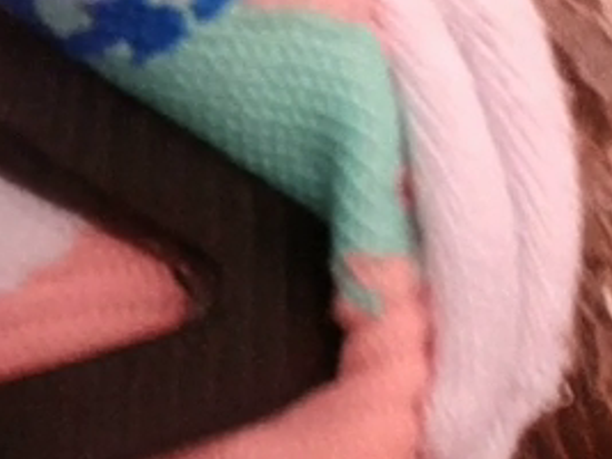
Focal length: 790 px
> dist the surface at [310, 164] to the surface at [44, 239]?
2.3 centimetres.
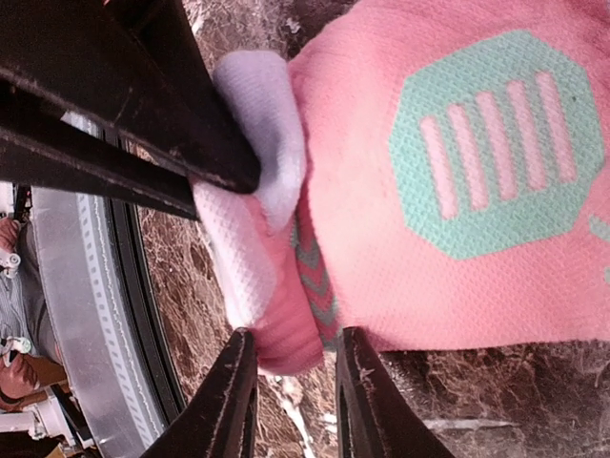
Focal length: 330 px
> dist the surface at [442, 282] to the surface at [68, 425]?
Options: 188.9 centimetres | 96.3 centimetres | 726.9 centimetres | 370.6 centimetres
96.3 centimetres
